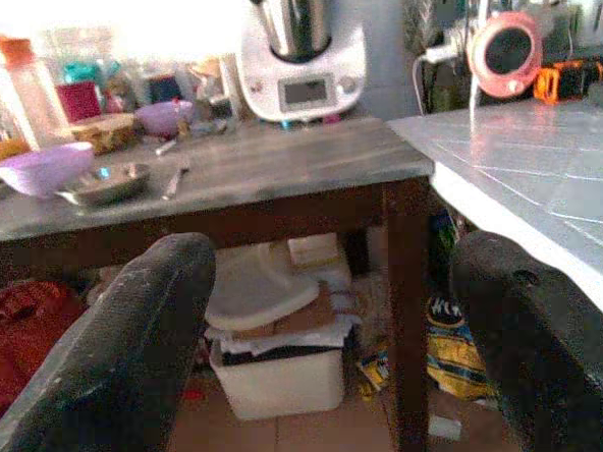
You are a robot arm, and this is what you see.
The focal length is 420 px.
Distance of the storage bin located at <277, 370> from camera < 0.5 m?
no
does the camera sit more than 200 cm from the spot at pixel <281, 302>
no
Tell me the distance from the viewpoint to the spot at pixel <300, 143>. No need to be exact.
Estimated at 75 cm.
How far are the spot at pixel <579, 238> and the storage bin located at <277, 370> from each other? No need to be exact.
~79 cm
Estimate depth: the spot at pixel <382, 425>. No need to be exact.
That's 99 cm.
